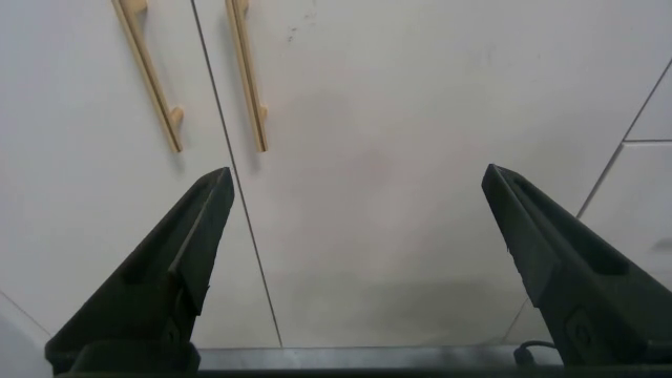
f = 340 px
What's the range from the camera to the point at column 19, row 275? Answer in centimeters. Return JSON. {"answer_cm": 49.3}
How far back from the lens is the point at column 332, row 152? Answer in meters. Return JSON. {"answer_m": 0.348}
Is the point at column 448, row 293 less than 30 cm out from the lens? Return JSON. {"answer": false}
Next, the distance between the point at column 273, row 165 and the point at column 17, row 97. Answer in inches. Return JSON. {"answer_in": 9.3}
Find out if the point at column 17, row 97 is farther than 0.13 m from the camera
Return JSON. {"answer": true}
